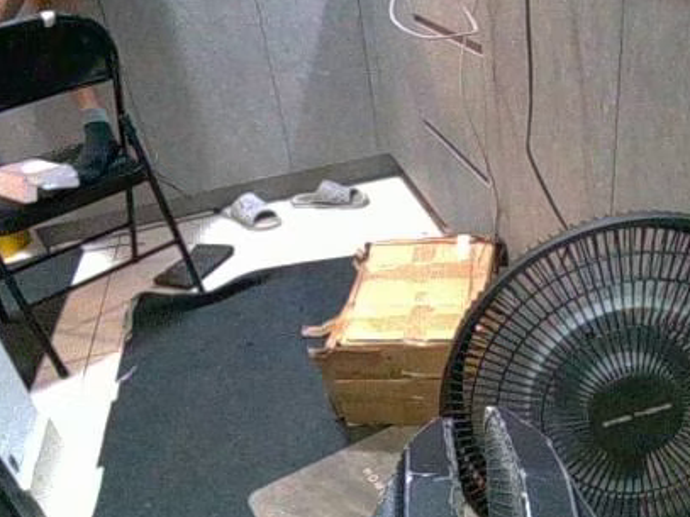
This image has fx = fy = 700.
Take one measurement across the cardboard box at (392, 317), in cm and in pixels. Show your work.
Physical span: about 39.9 cm
Edges: (351, 422), (423, 239)
Span in the image = sqrt((423 - 351)^2 + (422 - 239)^2) = 197 px
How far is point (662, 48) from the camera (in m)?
0.721
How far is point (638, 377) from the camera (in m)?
0.593
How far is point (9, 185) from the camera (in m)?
1.526
